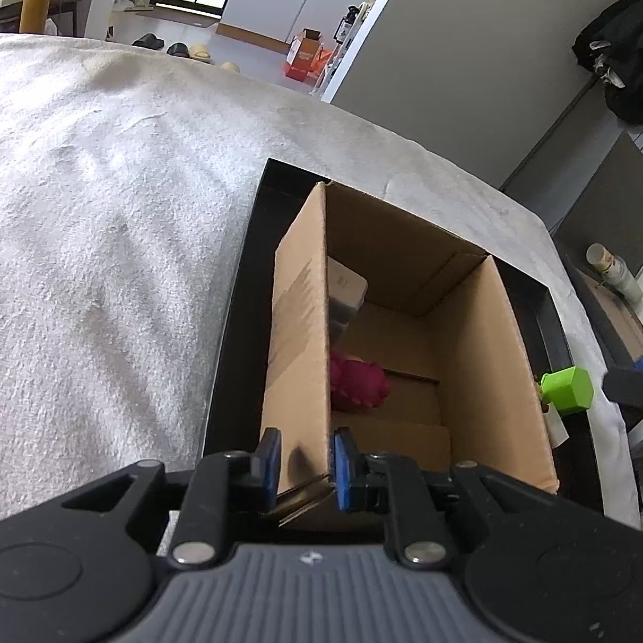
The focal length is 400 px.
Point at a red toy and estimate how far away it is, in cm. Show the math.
Pixel: (358, 384)
Opposite edges: (360, 359), (360, 411)
Span in pixels = 411 − 359 = 52 px
True span ≈ 3.4 cm
Distance = focal length × true span / span in pixels = 400 × 3.4 / 52 = 26.2 cm
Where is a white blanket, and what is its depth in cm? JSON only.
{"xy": [50, 227], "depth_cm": 26.0}
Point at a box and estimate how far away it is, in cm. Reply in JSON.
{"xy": [300, 318], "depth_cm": 19.8}
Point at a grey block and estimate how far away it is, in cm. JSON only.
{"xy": [345, 294], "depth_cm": 26.2}
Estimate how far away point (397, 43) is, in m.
1.175
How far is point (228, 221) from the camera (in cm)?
34.1
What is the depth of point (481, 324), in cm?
26.8
